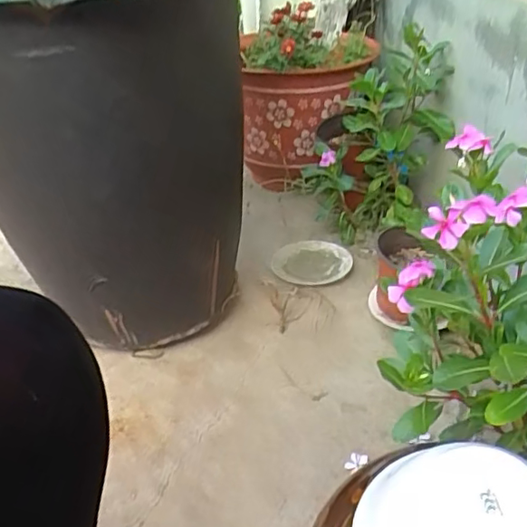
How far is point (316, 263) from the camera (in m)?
1.179
